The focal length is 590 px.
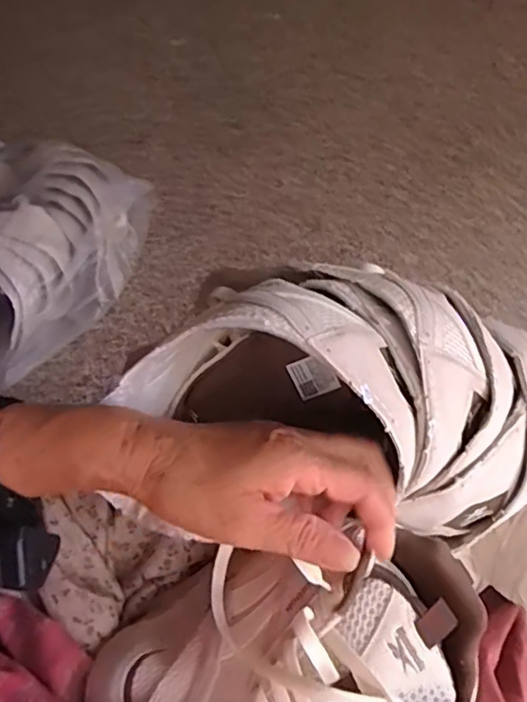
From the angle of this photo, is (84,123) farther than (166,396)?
Yes

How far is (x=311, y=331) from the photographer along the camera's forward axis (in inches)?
11.48

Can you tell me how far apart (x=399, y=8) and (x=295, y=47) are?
23.0 cm

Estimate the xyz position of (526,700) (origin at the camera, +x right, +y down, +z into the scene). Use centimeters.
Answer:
(17.4, 23.1, 38.3)

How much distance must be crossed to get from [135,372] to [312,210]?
0.808 metres

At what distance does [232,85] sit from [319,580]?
1048mm

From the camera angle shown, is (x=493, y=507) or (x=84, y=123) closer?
(x=493, y=507)

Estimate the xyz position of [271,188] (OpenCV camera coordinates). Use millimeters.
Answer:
(16, -294, 1070)

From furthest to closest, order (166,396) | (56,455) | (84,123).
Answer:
(84,123), (166,396), (56,455)

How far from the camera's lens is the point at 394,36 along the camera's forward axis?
3.865ft

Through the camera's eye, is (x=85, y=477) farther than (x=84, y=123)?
No

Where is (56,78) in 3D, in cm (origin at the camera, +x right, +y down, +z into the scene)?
(-47.2, -62.6, 138.2)

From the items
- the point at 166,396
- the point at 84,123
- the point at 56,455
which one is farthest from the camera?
the point at 84,123

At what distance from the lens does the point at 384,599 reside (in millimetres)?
310

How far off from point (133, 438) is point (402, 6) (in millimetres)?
1235

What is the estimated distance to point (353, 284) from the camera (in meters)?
0.340

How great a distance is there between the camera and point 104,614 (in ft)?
1.252

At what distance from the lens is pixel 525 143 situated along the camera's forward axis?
3.526ft

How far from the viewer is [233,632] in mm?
337

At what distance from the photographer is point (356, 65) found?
3.820 ft

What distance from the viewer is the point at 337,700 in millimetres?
283

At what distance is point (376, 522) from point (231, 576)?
0.111 meters

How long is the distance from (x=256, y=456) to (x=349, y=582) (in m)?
0.089
